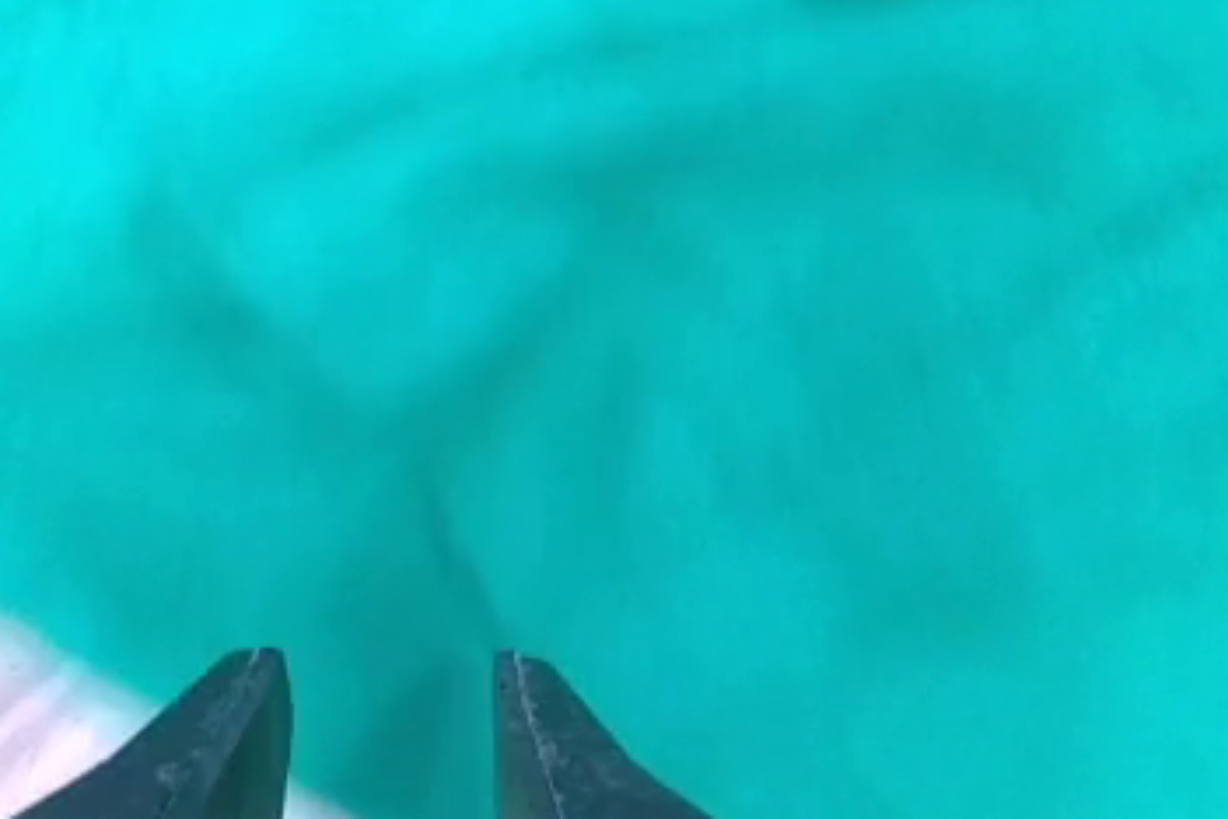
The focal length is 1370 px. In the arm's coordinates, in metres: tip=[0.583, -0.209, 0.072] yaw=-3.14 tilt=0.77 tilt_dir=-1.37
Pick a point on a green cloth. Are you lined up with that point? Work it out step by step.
Green cloth: pixel (830, 211)
Where the gripper would land if lowered vertically: (449, 606)
Error right in the picture ≈ 0.048 m
Error up in the picture ≈ 0.051 m
Picture right, in the arm's axes = (cos(yaw), sin(yaw)) = (cos(-3.14), sin(-3.14)) = (-1.000, -0.002)
Picture up, in the arm's axes = (-sin(yaw), cos(yaw)) = (0.002, -1.000)
Move = error right * picture right + error up * picture up = 0.048 * (-1.000, -0.002) + 0.051 * (0.002, -1.000) = (-0.048, -0.051) m
Target = tip + move = (0.583, -0.209) + (-0.048, -0.051) = (0.535, -0.260) m
Distance to move = sqrt((-0.048)^2 + (-0.051)^2) = 0.070 m
Lined up (within 0.02 m)? 0.070 >= 0.02, so no
